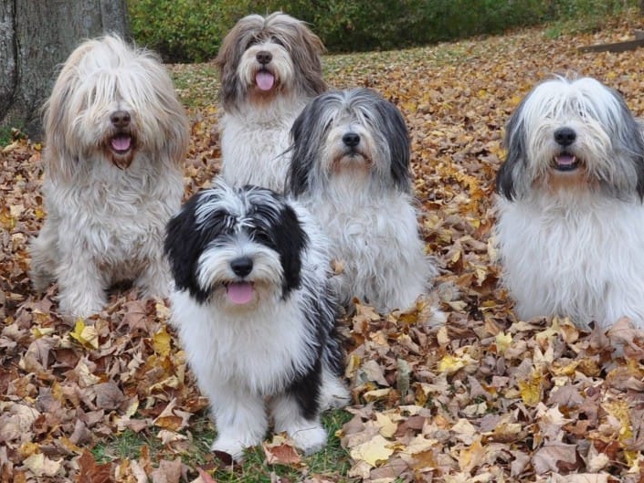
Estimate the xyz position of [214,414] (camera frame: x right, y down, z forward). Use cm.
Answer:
(-44, 70, 371)

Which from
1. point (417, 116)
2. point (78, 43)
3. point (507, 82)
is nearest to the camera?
point (78, 43)

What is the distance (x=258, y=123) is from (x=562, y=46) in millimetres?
11913

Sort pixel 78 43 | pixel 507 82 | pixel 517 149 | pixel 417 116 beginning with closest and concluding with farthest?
1. pixel 517 149
2. pixel 78 43
3. pixel 417 116
4. pixel 507 82

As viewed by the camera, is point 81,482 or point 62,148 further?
point 62,148

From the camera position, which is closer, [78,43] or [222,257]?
[222,257]

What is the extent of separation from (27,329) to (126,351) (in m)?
0.67

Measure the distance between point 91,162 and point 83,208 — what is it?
26cm

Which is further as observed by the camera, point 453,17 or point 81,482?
point 453,17

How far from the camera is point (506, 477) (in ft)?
10.8

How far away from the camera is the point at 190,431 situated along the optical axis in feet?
12.6

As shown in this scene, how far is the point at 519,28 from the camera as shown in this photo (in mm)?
21440

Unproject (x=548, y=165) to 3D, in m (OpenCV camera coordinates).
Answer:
(0.99, -0.33, 4.13)

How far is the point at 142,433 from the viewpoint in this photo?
3814 mm

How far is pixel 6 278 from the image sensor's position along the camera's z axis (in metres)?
5.63

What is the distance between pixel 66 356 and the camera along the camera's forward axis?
15.0 ft

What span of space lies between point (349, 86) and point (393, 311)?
8.19 meters

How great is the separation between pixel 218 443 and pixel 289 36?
9.19ft

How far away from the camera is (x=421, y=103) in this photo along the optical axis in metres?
10.4

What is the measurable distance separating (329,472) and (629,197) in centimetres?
185

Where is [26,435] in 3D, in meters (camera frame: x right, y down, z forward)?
(-1.19, 0.78, 3.60)

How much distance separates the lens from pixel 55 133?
15.7 feet

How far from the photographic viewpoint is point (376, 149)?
446cm
